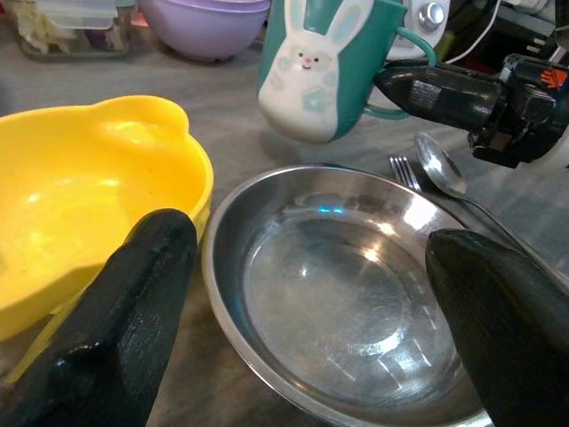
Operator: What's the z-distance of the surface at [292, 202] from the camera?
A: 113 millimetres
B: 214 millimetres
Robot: B
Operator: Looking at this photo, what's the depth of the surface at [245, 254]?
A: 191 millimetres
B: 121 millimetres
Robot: A
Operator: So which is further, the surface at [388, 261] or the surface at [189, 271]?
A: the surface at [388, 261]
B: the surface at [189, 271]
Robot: A
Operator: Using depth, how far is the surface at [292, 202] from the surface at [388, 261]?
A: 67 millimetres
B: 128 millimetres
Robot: A
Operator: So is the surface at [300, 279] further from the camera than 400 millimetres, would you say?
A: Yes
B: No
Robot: B
